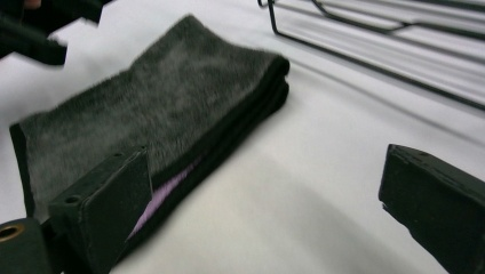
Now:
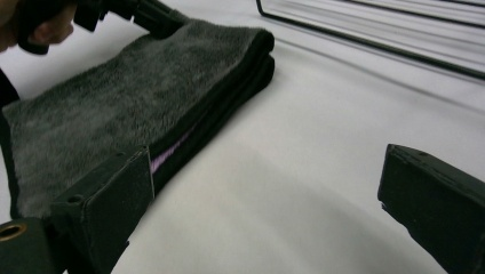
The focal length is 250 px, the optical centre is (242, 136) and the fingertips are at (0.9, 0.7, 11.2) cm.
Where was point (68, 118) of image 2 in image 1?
[82, 133]
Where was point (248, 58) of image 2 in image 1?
[264, 84]
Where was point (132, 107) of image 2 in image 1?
[145, 127]
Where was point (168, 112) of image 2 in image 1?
[182, 134]
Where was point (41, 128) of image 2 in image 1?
[56, 142]
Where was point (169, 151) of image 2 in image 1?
[182, 174]
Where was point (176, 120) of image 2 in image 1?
[190, 144]
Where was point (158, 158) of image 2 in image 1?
[171, 180]
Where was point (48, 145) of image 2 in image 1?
[62, 160]
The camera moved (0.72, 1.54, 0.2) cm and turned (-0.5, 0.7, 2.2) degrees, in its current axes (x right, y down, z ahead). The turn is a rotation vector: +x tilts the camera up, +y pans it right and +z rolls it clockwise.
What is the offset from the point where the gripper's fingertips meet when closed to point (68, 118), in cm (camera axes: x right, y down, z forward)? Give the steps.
In image 1: (82, 133)
Lens distortion: small
Without the rotation = (82, 133) rotated by (0.5, -0.7, -2.2) degrees = (78, 137)
Shift in y = 137 - 118 = 19 px
Pixels from centre = 137 - 136 = 1 px
Depth = (focal length * move down - pixels from centre * move ahead) / shift = (250 * 1.54 - 1 * 0.2) / 19 = (385 - 0.2) / 19 = 384.8 / 19 = 20.3 cm
Right of the camera: about -14.3 cm
Down from the camera: about -1.5 cm
From the fingertips = (right, down, depth) - fingertips = (-14.3, -1.5, 20.3) - (0.9, 0.7, 11.2) = (-15.2, -2.2, 9.1) cm
If I closed now, would that point be between the fingertips? no
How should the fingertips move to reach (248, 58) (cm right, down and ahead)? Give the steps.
In image 1: (264, 84)
Lens distortion: small
Without the rotation = (264, 84) rotated by (0.5, -0.7, -2.2) degrees = (259, 81)
Shift in y = 81 - 58 = 23 px
Pixels from centre = 81 - 136 = -55 px
Depth = (focal length * move down - pixels from centre * move ahead) / shift = (250 * 1.54 - (-55) * 0.2) / 23 = (385 - (-11)) / 23 = 396 / 23 = 17.2 cm
Right of the camera = (x - centre x) * depth / focal length = (248 - 242) * 17.2 / 250 = 0.4 cm
Down from the camera = (y - centre y) * depth / focal length = (58 - 136) * 17.2 / 250 = -5.4 cm
From the fingertips = (right, down, depth) - fingertips = (0.4, -5.4, 17.2) - (0.9, 0.7, 11.2) = (-0.5, -6.1, 6.0) cm
If I closed now, would that point be between the fingertips? no
